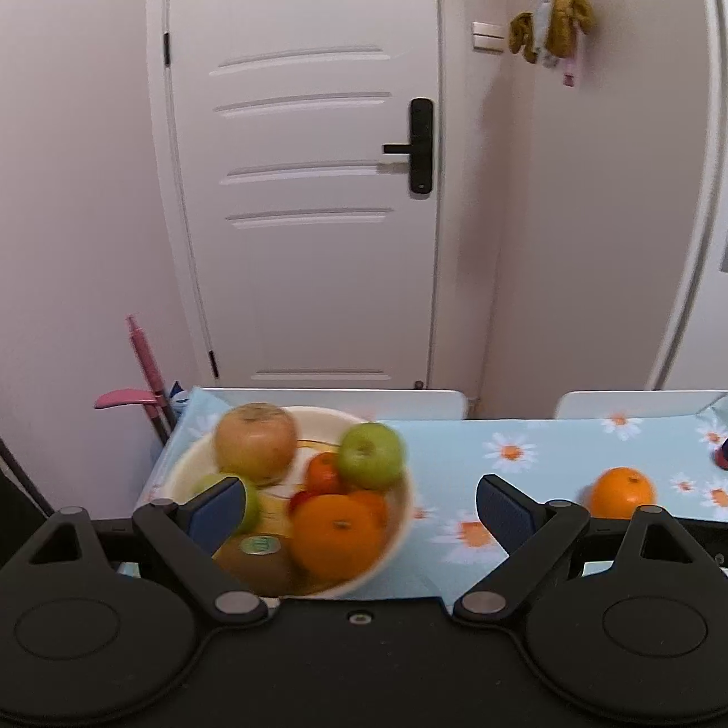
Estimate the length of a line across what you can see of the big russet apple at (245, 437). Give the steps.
Actual size ≈ 7.0 cm
Opposite edges: (216, 427), (295, 456)
Size in pixels = sqrt((295 - 216)^2 + (456 - 427)^2) = 84 px
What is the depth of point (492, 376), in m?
1.34
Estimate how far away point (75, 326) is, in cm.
76.3
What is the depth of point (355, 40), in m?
0.82
